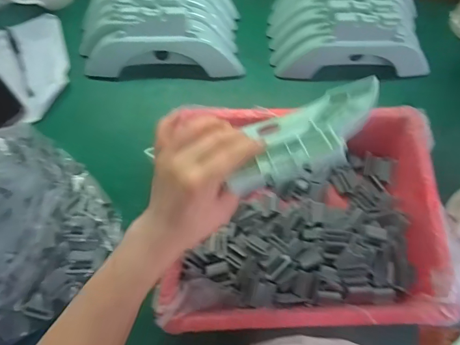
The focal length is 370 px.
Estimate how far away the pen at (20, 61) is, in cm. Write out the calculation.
Opposite edges: (8, 27), (32, 96)
True span across the view ≈ 12.0 cm
Span in the image = √((32 − 8)² + (96 − 27)²) = 73 px
Distance from the camera = focal length × true span / span in the image = 370 × 12.0 / 73 = 60.8 cm
